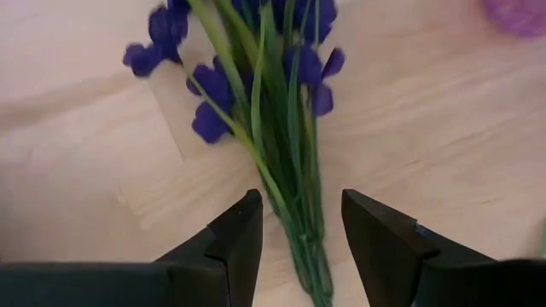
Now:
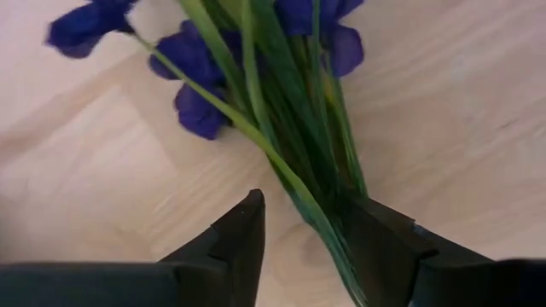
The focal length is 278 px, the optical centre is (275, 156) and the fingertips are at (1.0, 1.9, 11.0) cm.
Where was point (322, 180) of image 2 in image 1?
[292, 185]
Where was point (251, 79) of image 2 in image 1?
[254, 107]
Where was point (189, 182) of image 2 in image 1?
[189, 168]
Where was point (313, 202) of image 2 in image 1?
[281, 200]
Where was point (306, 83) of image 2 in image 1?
[301, 118]
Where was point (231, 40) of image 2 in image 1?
[245, 78]
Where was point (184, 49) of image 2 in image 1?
[211, 77]
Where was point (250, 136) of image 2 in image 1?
[245, 145]
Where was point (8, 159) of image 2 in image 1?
[18, 125]
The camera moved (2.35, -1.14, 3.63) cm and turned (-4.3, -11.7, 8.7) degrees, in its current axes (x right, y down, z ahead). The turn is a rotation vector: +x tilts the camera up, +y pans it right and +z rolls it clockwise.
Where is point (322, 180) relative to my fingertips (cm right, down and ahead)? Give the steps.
Match in image 1: (292, 185)
Lens distortion: small
Without the rotation = (292, 185) rotated by (4.3, 11.7, -8.7) degrees = (353, 157)
Parallax in x = 353 − 322 = 31 px
Pixels from centre = 353 − 275 = 78 px
Depth = (focal length × move right − pixels from centre × move ahead) / parallax = (278 × 2.35 − 78 × 3.63) / 31 = (653.3 − 283.14) / 31 = 370.16 / 31 = 11.9 cm
Right of the camera = (x − centre x) × depth / focal length = (322 − 275) × 11.9 / 278 = 2.0 cm
Down from the camera = (y − centre y) × depth / focal length = (180 − 156) × 11.9 / 278 = 1.0 cm
Offset = (right, down, depth) − fingertips = (2.0, 1.0, 11.9) − (1.0, 1.9, 11.0) = (1.0, -0.9, 0.9) cm
If I closed now, would that point be between the fingertips? maybe
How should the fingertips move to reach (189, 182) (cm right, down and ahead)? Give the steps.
Match in image 1: (189, 168)
Lens distortion: small
Without the rotation = (189, 168) rotated by (4.3, 11.7, -8.7) degrees = (249, 155)
Parallax in x = 249 − 189 = 60 px
Pixels from centre = 249 − 275 = -26 px
Depth = (focal length × move right − pixels from centre × move ahead) / parallax = (278 × 2.35 − (-26) × 3.63) / 60 = (653.3 − (-94.38)) / 60 = 747.68 / 60 = 12.5 cm
Right of the camera = (x − centre x) × depth / focal length = (189 − 275) × 12.5 / 278 = -3.9 cm
Down from the camera = (y − centre y) × depth / focal length = (182 − 156) × 12.5 / 278 = 1.2 cm
Offset = (right, down, depth) − fingertips = (-3.9, 1.2, 12.5) − (1.0, 1.9, 11.0) = (-4.9, -0.7, 1.5) cm
If I closed now, would that point be between the fingertips? no
